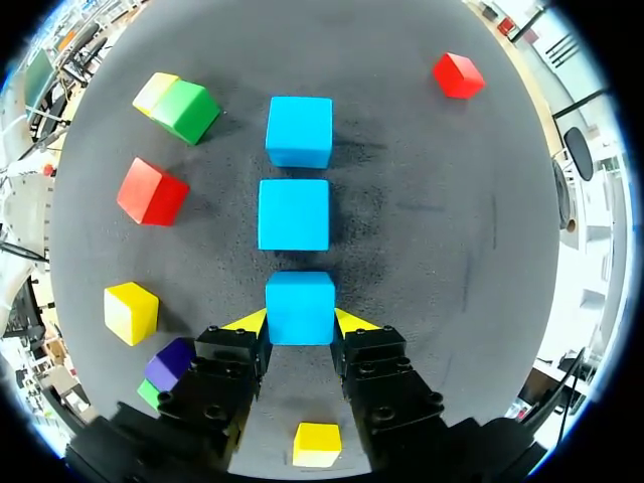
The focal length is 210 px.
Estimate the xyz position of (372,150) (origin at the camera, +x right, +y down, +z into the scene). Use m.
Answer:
(0.040, -0.051, 0.119)

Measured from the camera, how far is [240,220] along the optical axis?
11.8 cm

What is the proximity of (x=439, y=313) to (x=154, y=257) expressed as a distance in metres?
0.197

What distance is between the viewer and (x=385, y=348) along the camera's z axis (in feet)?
0.198

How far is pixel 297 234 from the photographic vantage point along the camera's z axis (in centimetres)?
8.8

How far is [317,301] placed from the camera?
86 mm

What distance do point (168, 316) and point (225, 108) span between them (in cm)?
14.9

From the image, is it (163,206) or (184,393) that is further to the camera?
(163,206)

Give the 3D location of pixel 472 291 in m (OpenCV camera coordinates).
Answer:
(0.121, 0.042, 0.118)

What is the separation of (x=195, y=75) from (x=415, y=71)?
0.590ft

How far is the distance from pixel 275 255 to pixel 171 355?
0.312 ft

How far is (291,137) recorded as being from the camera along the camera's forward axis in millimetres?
89

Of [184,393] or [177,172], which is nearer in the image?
[184,393]

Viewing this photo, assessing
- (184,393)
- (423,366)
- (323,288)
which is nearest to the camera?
(184,393)

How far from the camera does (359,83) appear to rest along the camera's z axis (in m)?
0.120

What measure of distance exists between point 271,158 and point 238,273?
0.066 m

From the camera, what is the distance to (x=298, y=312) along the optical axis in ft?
0.281

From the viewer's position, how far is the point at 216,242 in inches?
4.62

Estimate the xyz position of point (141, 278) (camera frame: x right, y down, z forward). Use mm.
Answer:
(-120, 32, 117)

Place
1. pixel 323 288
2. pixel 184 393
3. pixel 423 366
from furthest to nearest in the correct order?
pixel 423 366 → pixel 323 288 → pixel 184 393

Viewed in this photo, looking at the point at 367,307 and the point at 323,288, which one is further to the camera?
the point at 367,307

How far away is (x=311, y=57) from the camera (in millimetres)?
120

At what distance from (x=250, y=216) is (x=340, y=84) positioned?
0.359 ft
